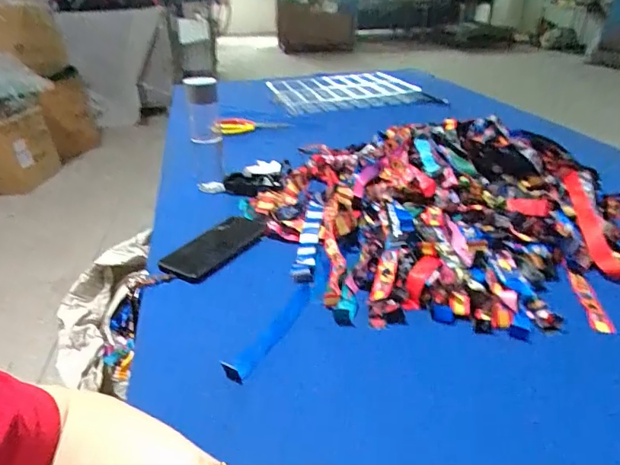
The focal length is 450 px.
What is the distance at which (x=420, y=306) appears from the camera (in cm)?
52.8

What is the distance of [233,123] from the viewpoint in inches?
47.34

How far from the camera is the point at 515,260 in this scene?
0.58 m

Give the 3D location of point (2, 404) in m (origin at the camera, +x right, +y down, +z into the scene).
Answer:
(-0.196, 0.110, 0.287)

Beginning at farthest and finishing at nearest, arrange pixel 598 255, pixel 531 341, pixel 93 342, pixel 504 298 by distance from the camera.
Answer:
1. pixel 93 342
2. pixel 598 255
3. pixel 504 298
4. pixel 531 341

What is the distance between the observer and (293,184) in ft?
2.75

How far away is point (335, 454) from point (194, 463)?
35.8 centimetres

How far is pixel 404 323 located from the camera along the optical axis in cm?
50.5

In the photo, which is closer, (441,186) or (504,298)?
(504,298)

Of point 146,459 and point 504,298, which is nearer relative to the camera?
point 146,459

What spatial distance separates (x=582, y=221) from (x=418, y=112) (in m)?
0.84

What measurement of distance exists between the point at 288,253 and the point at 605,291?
41.1 cm

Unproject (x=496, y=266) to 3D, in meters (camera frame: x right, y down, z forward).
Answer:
(0.236, 0.043, 0.567)

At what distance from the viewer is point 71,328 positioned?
1.17 metres

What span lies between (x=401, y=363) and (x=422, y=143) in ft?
1.23

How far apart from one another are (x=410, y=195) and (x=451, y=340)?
8.99 inches

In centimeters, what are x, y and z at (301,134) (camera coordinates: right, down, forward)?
(-2.2, -25.1, 115.2)

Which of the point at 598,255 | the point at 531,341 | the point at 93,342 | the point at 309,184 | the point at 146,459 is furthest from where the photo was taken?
the point at 93,342

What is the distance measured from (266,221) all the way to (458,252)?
1.008 feet

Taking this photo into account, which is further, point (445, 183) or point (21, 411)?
point (445, 183)

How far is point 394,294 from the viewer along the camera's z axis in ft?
1.75

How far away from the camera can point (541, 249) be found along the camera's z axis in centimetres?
59.6

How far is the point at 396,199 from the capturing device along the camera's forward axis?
65.2 cm
